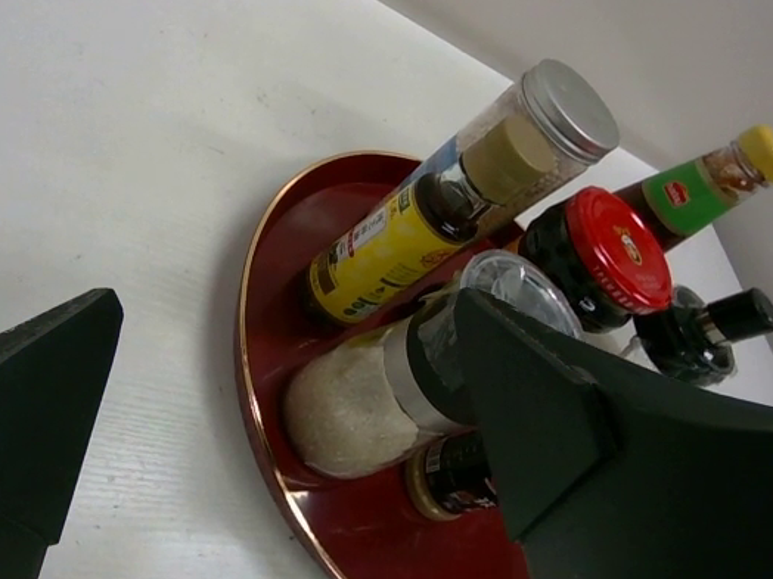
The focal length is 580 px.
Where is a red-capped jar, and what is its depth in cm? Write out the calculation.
Position in the image: (590, 243)
Edge pixels: (555, 206), (646, 313)
Apparent size = √((646 − 555)² + (313 − 206)²) = 140 px
Actual size ≈ 6.2 cm
Distance = focal length × actual size ÷ apparent size = 580 × 6.2 ÷ 140 = 25.7 cm
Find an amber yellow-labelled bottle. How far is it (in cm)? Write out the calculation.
Position in the image: (424, 223)
Edge pixels: (403, 188), (450, 254)
Apparent size = √((450 − 403)² + (254 − 188)²) = 81 px
Actual size ≈ 3.6 cm
Distance = focal length × actual size ÷ apparent size = 580 × 3.6 ÷ 81 = 25.8 cm
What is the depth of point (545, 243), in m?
0.271
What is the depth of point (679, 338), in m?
0.314
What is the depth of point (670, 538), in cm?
6.5
